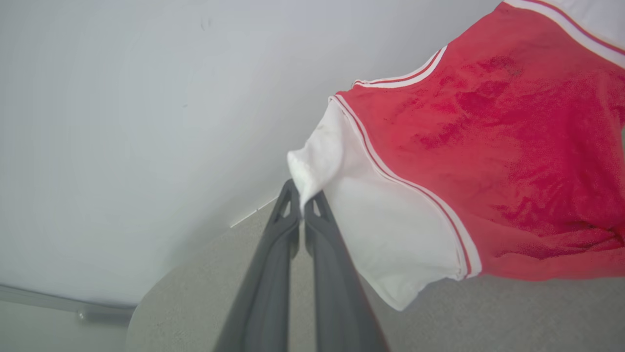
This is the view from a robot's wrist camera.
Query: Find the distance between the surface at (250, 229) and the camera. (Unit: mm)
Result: around 404 mm
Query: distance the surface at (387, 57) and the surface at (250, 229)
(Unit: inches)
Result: around 17.5 in
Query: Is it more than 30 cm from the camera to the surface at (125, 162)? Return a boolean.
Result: true
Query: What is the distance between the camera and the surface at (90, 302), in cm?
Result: around 59.6 cm
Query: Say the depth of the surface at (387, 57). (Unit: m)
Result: around 0.506 m
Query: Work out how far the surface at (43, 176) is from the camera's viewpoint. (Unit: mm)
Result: around 400 mm
